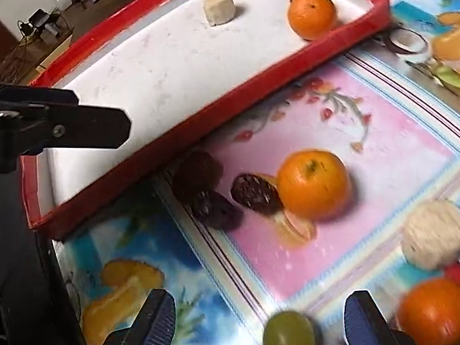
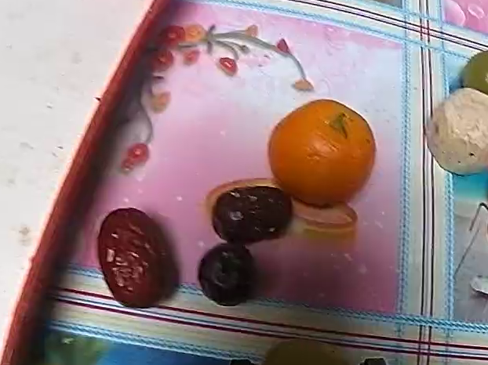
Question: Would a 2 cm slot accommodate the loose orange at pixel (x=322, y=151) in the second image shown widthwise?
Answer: no

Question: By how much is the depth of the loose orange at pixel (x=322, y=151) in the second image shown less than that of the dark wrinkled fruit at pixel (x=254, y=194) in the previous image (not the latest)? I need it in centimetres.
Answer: 4.3 cm

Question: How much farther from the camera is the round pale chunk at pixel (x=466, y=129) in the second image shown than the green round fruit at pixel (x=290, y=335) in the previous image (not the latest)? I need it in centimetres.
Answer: 2.5 cm

